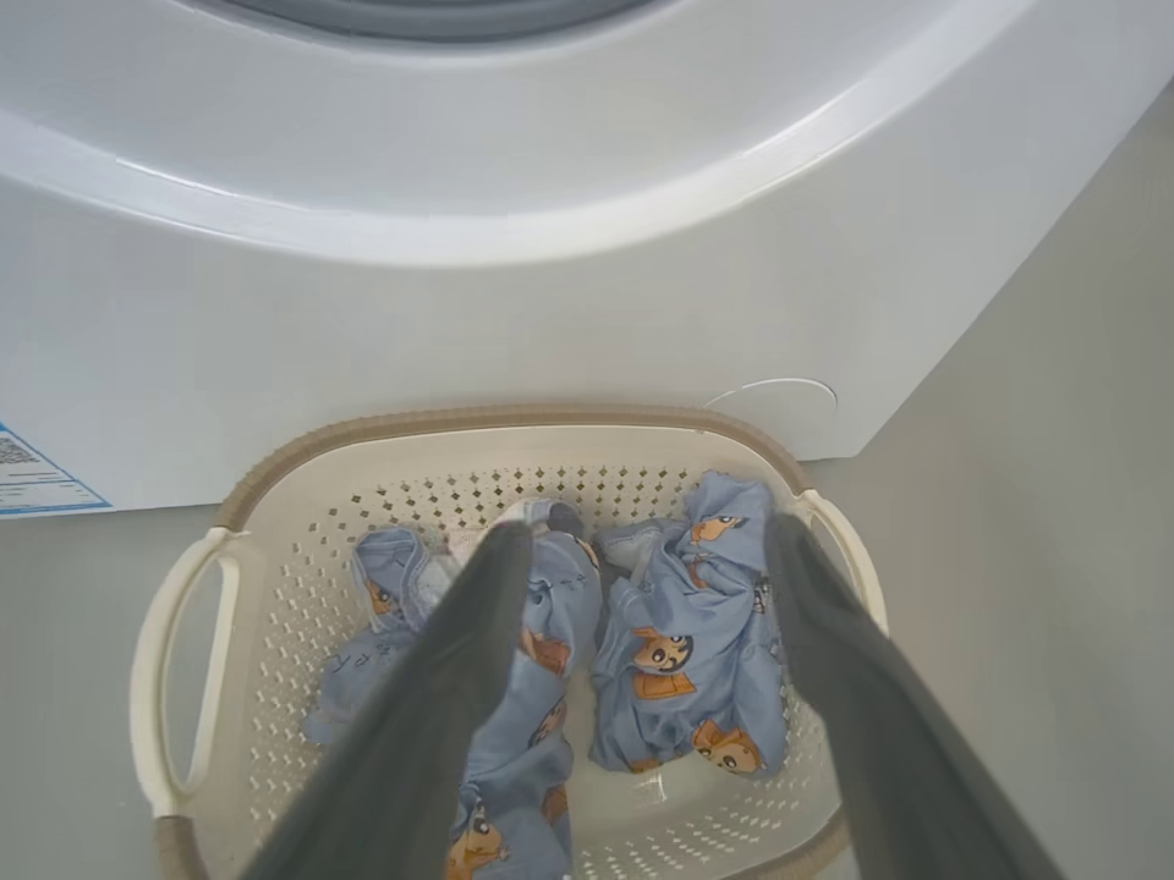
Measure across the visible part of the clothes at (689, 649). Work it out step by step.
Real span ~ 14.6 cm
Opposite edges: (689, 491), (689, 753)
Span in pixels = 753 - 491 = 262 px
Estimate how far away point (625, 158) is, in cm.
23.5
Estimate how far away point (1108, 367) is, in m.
0.618
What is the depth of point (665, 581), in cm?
30.1
